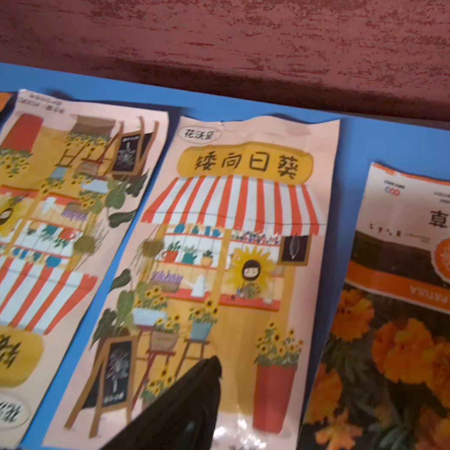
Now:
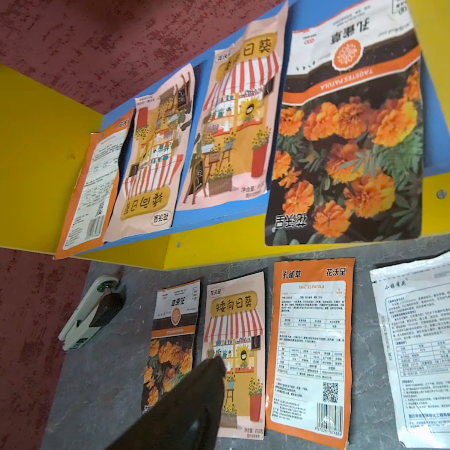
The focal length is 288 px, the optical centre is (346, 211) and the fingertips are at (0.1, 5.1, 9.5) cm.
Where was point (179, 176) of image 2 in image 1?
[73, 329]
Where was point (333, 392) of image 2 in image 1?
out of view
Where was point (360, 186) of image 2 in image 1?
out of view
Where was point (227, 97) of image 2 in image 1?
[208, 230]
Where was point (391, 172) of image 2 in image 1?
out of view
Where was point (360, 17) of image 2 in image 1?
out of view
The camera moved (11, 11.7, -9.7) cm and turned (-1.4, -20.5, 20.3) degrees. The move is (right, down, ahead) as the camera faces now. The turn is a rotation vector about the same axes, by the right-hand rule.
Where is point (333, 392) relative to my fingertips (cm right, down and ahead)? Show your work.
Same point in image 1: out of view, so can't triangulate
Estimated depth: about 29.3 cm
Right of the camera: about -1.4 cm
Down from the camera: about 17.1 cm
Offset = (right, down, depth) - fingertips = (-1.4, 17.1, 29.3) - (0.1, 5.1, 9.5) = (-1.5, 12.0, 19.8) cm
Between the fingers? no
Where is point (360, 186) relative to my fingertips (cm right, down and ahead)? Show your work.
Same point in image 1: out of view, so can't triangulate
Estimated depth: about 17.0 cm
Right of the camera = (x - centre x) * depth / focal length = (360 - 346) * 17.0 / 288 = 0.8 cm
Down from the camera = (y - centre y) * depth / focal length = (186 - 211) * 17.0 / 288 = -1.5 cm
Offset = (right, down, depth) - fingertips = (0.8, -1.5, 17.0) - (0.1, 5.1, 9.5) = (0.7, -6.6, 7.5) cm
Between the fingers? no
